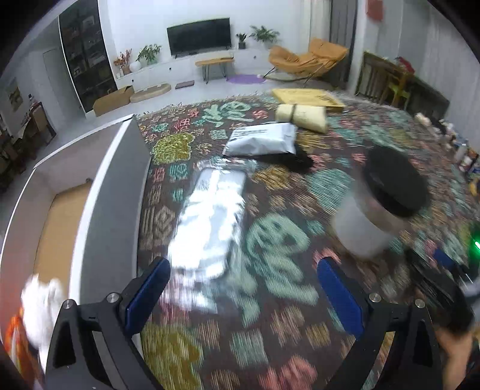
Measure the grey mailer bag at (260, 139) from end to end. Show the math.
True span: about 12.6 cm
Edge pixels: (227, 141), (296, 137)
Span in pixels = sqrt((296 - 227)^2 + (141 - 137)^2) = 69 px
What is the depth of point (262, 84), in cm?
190.5
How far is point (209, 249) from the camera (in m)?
0.241
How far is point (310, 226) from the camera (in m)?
0.258
